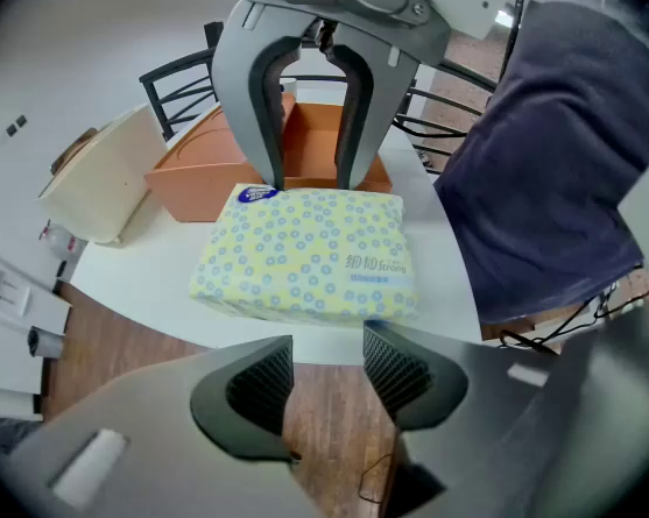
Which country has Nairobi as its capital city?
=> Nairobi is the capital of Kenya.
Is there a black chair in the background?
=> yes
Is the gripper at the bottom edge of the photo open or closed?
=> open
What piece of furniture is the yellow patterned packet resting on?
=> a white table
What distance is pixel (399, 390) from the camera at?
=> From the lens, pixel (399, 390) is about 5.8 cm away.
